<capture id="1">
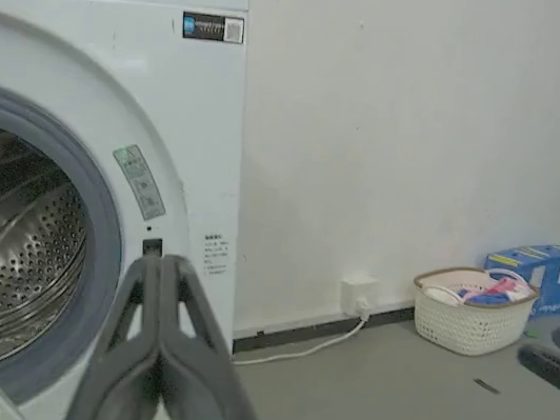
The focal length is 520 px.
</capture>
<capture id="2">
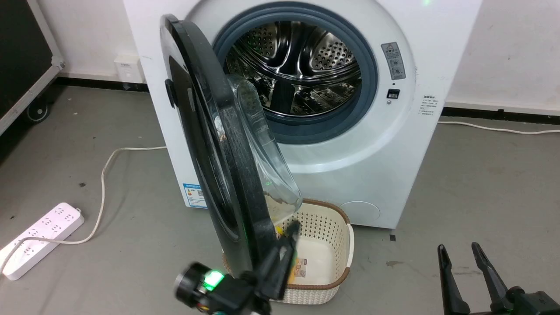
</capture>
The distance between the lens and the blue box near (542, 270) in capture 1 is 1.66 m.
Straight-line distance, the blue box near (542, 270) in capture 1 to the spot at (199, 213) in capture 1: 1.41 m.
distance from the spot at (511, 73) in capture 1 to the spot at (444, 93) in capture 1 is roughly 0.23 m
